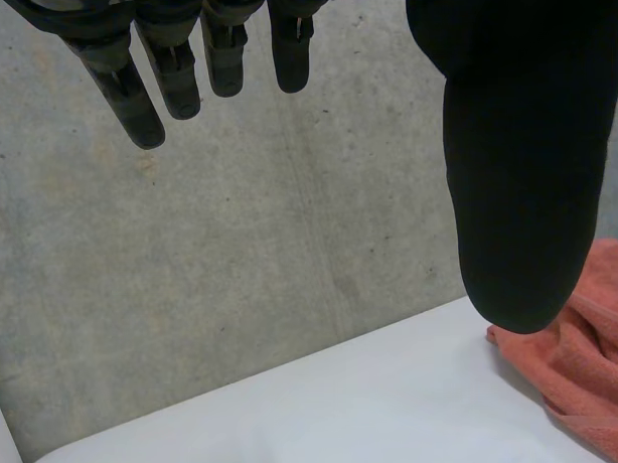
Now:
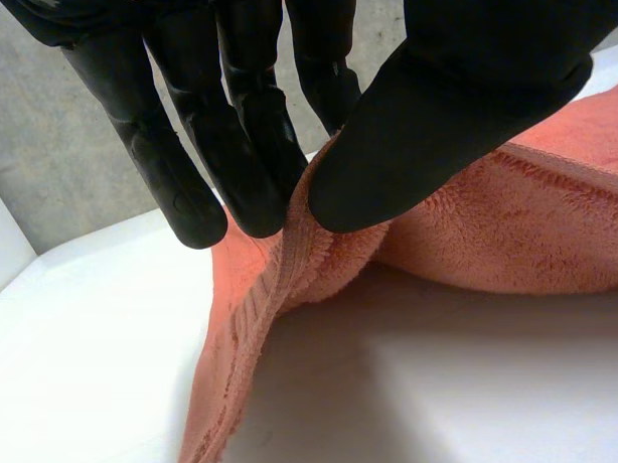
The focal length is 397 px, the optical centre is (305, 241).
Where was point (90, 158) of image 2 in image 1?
[95, 365]
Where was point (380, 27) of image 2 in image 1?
[372, 246]
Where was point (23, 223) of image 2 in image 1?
[16, 431]
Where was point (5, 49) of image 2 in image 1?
[36, 273]
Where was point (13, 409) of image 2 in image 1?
out of view
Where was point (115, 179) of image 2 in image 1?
[116, 384]
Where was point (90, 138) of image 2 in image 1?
[98, 347]
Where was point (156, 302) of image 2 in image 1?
out of view
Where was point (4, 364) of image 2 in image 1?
out of view
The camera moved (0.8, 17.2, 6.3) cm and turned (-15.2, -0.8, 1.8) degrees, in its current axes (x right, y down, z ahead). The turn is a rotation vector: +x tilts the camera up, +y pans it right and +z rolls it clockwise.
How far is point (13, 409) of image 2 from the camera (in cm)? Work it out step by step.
Match in image 1: out of view, so can't triangulate
Depth by eye ≈ 26.7 cm
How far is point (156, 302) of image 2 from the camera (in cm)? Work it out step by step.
Match in image 1: out of view, so can't triangulate
Depth by eye ≈ 35.2 cm
